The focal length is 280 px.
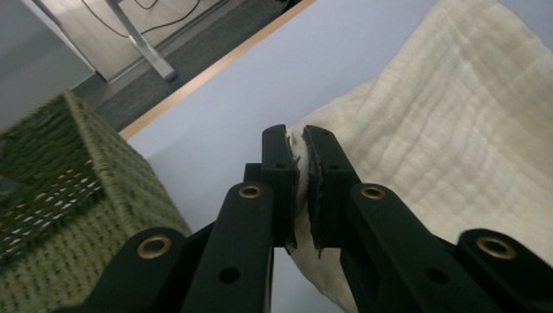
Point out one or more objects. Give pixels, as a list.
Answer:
- cloth (450, 123)

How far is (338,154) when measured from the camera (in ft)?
0.300

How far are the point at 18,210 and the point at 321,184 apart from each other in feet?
1.066

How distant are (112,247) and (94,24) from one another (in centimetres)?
205.8

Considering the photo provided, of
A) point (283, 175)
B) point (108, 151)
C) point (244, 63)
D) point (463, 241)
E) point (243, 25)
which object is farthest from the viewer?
point (243, 25)

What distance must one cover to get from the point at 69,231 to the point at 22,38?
4.356 ft

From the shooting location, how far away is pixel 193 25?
62.99 inches

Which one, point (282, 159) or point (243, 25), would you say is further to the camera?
point (243, 25)

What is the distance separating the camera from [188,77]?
1380 millimetres

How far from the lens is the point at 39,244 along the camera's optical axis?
295mm

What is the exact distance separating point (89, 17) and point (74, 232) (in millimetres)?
2127

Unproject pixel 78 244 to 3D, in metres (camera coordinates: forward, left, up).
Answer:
(0.287, 0.202, -0.090)

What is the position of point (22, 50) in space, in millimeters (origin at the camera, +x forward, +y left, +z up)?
(1183, 1068, 448)

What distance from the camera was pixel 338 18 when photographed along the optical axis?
0.386 metres

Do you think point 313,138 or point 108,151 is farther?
point 108,151

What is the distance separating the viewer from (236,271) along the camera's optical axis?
5.3cm

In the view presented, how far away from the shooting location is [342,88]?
32.6 centimetres

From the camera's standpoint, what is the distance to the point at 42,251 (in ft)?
0.956
